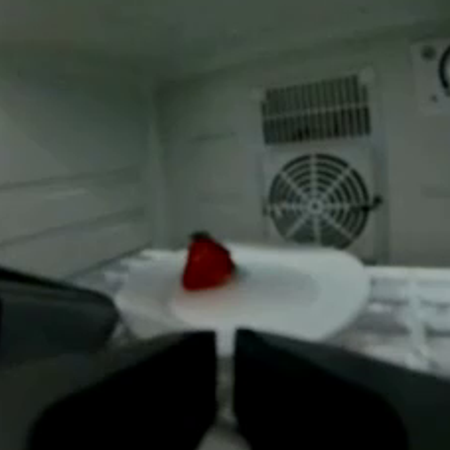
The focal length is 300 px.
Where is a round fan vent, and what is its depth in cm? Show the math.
Position in the image: (318, 196)
Edge pixels: (270, 193), (371, 206)
Apparent span = sqrt((371 - 270)^2 + (206 - 193)^2) = 102 px
True span ≈ 7.9 cm
Depth = focal length * true span / apparent span = 300 * 7.9 / 102 = 23.2 cm
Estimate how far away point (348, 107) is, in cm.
20.9
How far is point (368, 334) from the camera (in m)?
0.123
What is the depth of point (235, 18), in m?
0.177
